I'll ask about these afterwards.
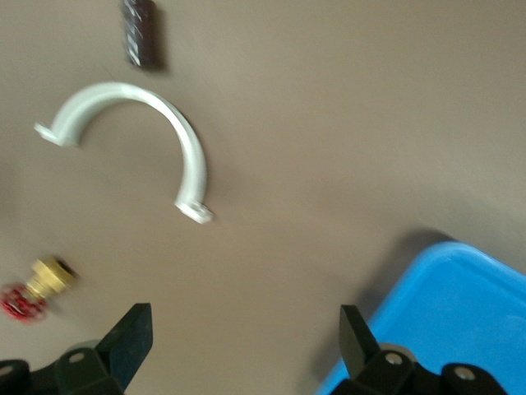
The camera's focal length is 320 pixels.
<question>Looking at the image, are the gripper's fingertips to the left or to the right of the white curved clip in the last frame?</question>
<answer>right</answer>
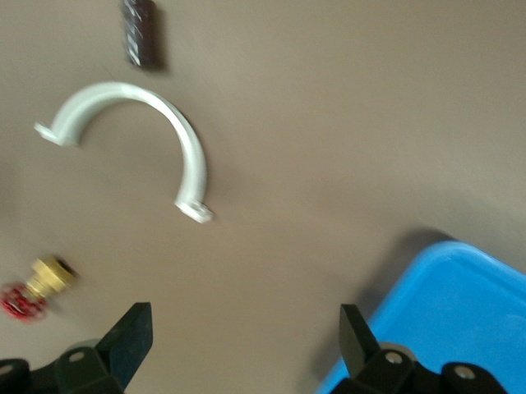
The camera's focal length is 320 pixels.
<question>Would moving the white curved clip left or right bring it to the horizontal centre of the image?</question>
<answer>right</answer>
